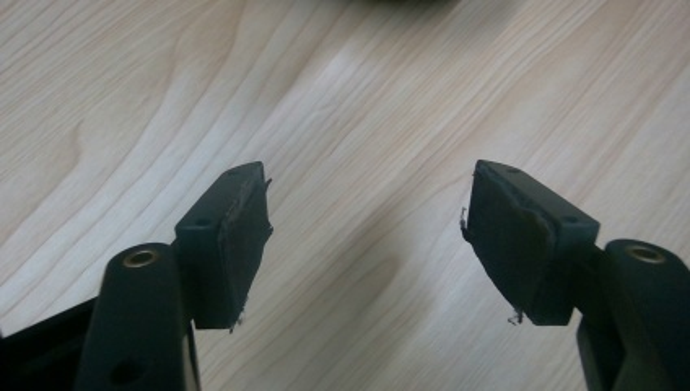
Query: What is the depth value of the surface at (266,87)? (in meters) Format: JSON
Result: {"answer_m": 0.151}
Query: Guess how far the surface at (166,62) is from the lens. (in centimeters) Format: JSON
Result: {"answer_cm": 15.1}
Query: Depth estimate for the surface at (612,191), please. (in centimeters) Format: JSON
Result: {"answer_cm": 14.9}
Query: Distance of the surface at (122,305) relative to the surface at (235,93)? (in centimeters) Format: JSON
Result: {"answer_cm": 10.9}
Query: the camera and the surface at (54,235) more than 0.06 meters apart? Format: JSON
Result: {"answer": true}
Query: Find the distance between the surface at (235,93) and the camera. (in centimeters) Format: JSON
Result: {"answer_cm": 15.0}
